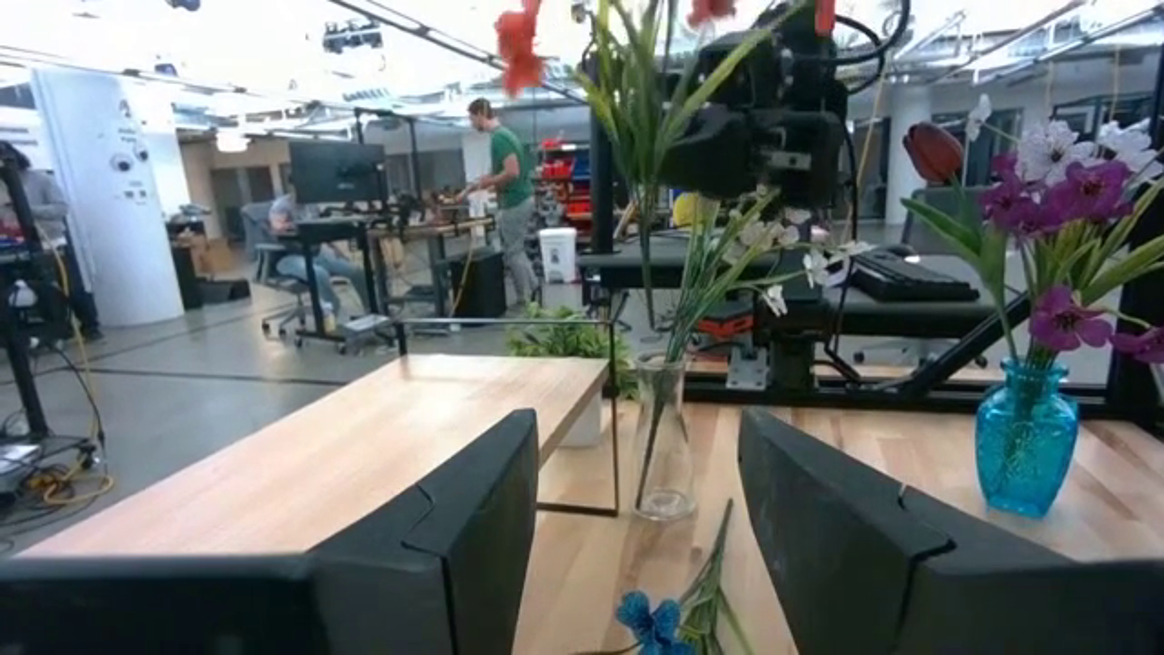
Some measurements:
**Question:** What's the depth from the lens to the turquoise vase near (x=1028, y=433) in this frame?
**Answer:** 48.7 centimeters, roughly.

